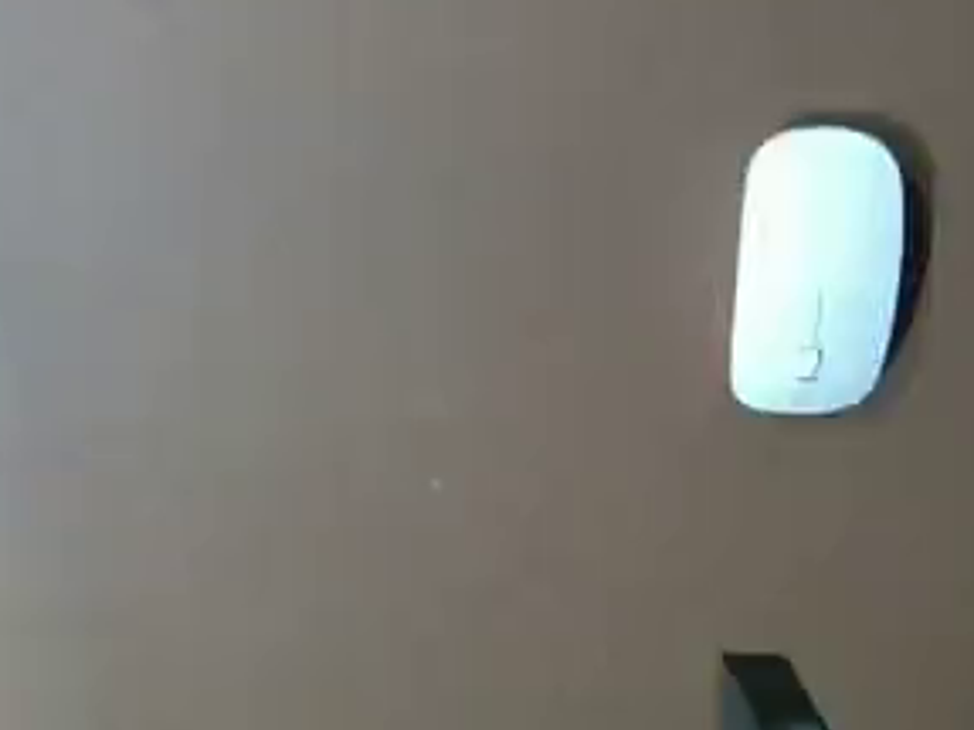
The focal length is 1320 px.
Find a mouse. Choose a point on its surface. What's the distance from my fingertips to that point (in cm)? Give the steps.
Where the fingertips would meet: pixel (343, 666), depth ~ 15.6 cm
Mouse: pixel (819, 266), depth ~ 48.9 cm
Ahead = object depth - fingertip depth = 48.9 - 15.6 = 33.3 cm
Right of the fingertips ~ 15.9 cm
Down from the fingertips ~ -3.2 cm
Straight-line distance = sqrt(ahead**2 + right**2 + down**2) = sqrt(33.3**2 + 15.9**2 + (-3.2)**2) = 37.0 cm
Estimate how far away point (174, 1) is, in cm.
47.8
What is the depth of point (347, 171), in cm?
49.6
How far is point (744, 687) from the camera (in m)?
0.132
